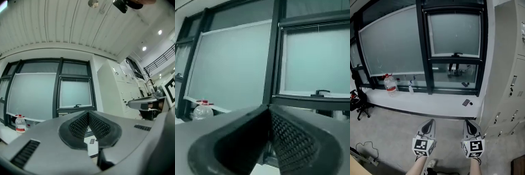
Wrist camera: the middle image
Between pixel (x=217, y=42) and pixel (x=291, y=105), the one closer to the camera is pixel (x=291, y=105).
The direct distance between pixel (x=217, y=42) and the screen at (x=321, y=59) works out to 1.41 m.
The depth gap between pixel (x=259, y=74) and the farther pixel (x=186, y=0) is 0.52 m.
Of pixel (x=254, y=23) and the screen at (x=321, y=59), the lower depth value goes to the screen at (x=321, y=59).
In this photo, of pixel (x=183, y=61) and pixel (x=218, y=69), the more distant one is pixel (x=183, y=61).
